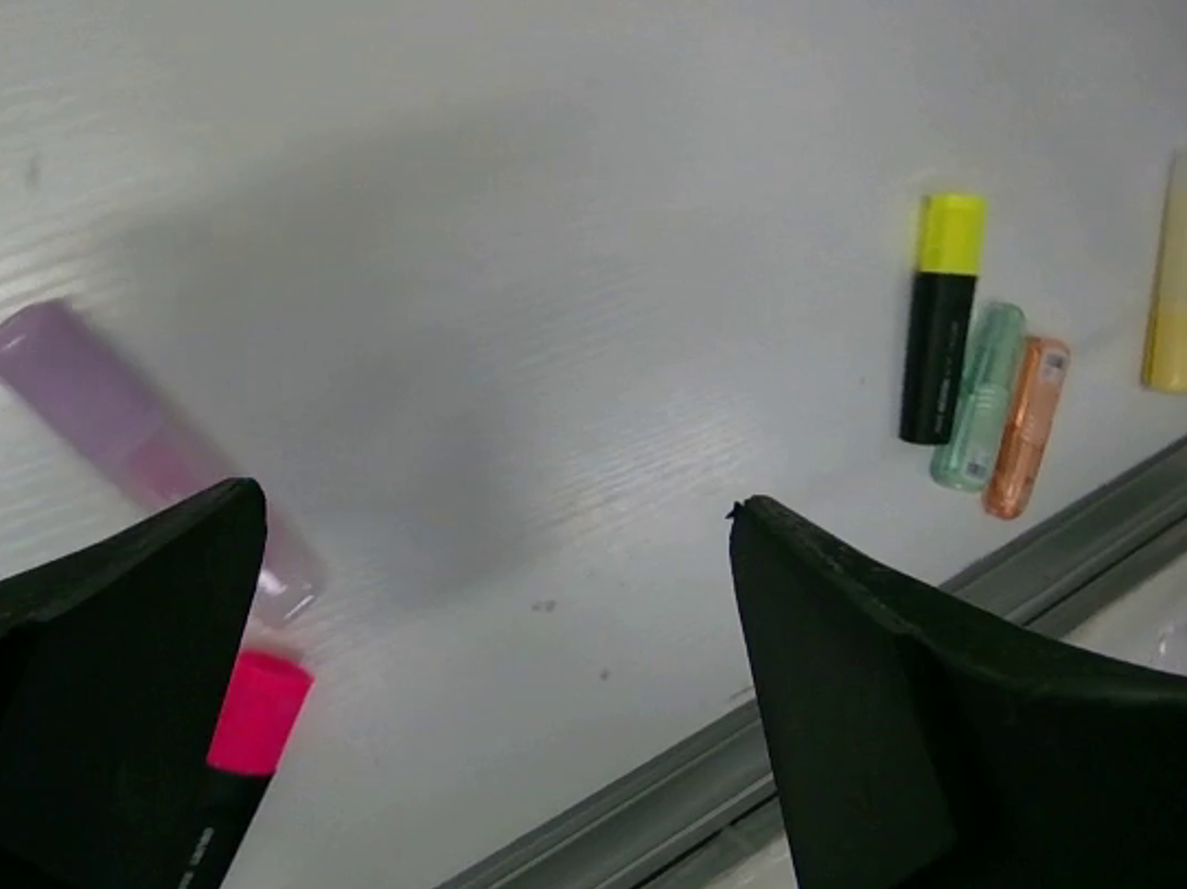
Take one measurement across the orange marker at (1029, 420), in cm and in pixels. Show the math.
Real size ≈ 8.4 cm
Opposite edges: (1002, 518), (1052, 339)
Apparent size = √((1052 - 1002)² + (518 - 339)²) = 186 px
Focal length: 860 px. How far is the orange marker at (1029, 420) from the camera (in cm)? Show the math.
Distance = focal length × real size / apparent size = 860 × 8.4 / 186 = 38.8 cm
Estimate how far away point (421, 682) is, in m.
0.297
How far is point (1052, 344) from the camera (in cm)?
38.7
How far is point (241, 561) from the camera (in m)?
0.140
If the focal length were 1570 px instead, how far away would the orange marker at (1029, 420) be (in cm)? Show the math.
Distance = focal length × real size / apparent size = 1570 × 8.4 / 186 = 70.9 cm
